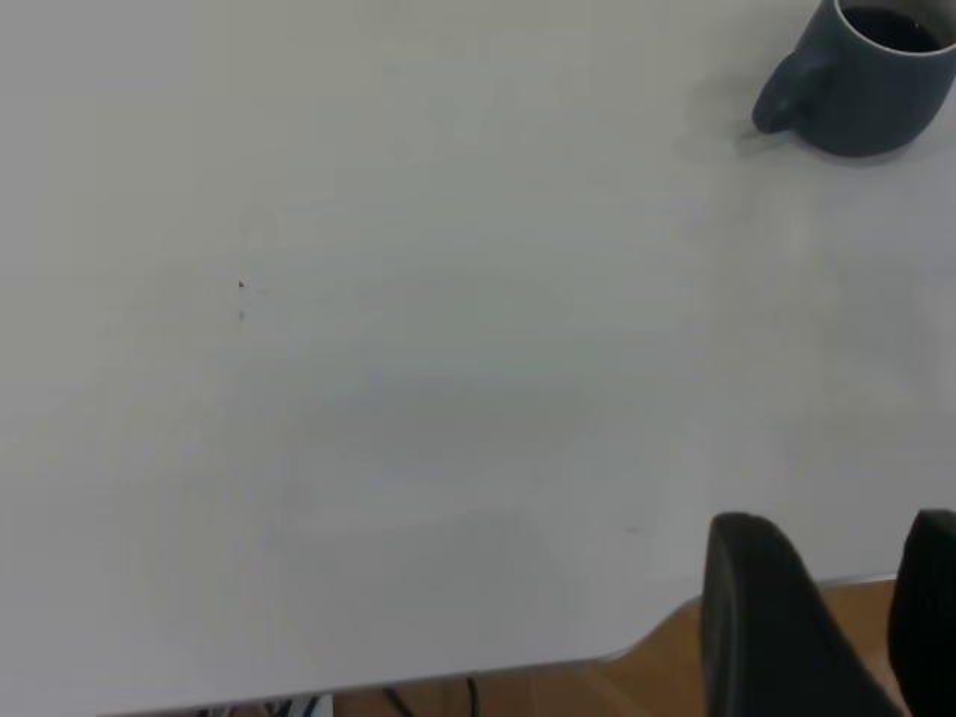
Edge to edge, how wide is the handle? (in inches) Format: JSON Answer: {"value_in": 1.1}
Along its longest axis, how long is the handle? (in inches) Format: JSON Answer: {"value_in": 2.4}
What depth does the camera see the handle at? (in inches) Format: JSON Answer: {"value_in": 20.7}
